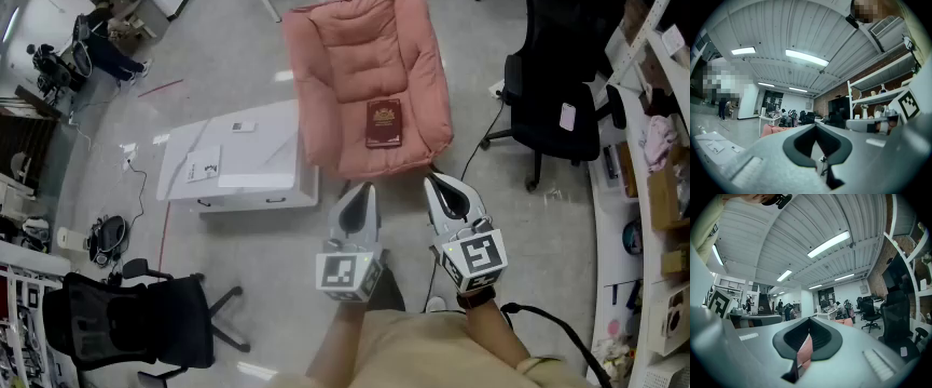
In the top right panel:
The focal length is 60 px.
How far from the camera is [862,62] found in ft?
4.882

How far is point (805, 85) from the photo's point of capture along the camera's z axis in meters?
3.852

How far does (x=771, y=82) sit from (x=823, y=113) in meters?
4.129

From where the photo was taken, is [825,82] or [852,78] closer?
[852,78]

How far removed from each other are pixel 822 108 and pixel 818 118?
716 mm

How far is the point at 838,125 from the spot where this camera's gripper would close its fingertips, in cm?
124.7

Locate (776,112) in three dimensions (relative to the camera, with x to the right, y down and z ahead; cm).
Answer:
(-183.8, 75.8, 247.7)

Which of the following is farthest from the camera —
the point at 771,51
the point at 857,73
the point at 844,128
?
the point at 857,73

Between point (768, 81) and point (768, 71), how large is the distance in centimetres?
124.3

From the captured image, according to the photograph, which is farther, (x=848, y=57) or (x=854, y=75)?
(x=854, y=75)

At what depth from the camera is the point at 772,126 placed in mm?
739

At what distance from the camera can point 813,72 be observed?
87.51 inches

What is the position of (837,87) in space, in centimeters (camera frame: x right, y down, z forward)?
(126.8, -50.3, 282.0)

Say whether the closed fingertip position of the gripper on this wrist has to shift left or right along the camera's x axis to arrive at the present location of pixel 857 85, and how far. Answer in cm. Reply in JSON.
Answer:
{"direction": "right", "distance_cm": 110.5}

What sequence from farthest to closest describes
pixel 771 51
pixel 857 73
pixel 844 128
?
pixel 857 73 > pixel 771 51 > pixel 844 128

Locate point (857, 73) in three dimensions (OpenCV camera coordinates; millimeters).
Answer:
(1694, -875, 1772)

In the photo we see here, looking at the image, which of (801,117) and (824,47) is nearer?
(824,47)

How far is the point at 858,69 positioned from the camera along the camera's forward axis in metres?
1.633

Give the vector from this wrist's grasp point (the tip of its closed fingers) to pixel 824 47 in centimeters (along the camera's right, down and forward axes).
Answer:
(31.0, -144.6, 121.7)

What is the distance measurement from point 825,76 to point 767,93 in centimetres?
539.8

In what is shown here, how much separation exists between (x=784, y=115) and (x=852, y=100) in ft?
10.315

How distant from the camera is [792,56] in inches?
66.93

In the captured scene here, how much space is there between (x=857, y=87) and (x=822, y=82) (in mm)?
2140

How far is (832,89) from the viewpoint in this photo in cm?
319.7

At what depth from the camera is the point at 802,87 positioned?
13.510ft

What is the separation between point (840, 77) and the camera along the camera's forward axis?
2.656 m

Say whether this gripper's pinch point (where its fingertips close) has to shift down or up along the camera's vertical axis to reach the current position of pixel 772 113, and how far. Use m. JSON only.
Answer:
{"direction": "down", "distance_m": 0.583}
